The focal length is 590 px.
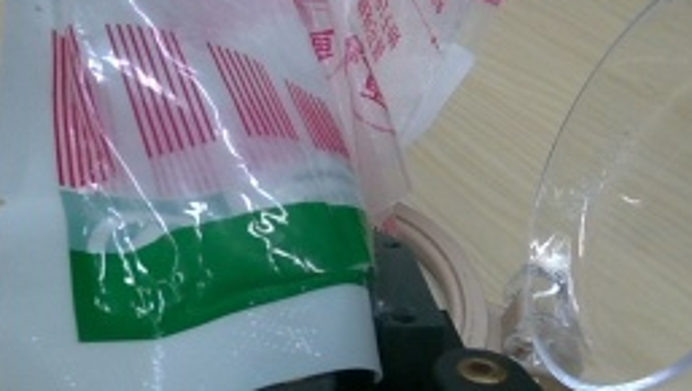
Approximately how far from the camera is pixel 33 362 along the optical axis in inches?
3.02

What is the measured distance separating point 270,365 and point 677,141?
0.109m

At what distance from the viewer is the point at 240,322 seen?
79mm

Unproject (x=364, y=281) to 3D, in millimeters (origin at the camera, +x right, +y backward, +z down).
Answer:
(3, -89, 13)

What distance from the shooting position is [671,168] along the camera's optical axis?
14.0 centimetres

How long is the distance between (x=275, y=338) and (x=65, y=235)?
1.31 inches

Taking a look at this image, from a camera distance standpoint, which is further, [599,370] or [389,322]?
[599,370]

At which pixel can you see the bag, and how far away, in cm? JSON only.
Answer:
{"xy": [200, 187], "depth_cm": 8.5}

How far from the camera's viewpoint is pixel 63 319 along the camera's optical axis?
0.256ft

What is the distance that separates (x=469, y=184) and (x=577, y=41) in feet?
0.588

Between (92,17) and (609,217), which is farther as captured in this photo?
(609,217)

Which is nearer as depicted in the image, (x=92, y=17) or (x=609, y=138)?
(x=92, y=17)

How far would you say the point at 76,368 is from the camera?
7.7 centimetres

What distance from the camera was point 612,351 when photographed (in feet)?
0.439

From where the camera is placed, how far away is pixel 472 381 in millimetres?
74

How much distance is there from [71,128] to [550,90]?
352 millimetres

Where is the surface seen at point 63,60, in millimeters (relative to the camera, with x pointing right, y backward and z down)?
(-43, -86, -20)

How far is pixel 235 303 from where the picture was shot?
0.263 feet
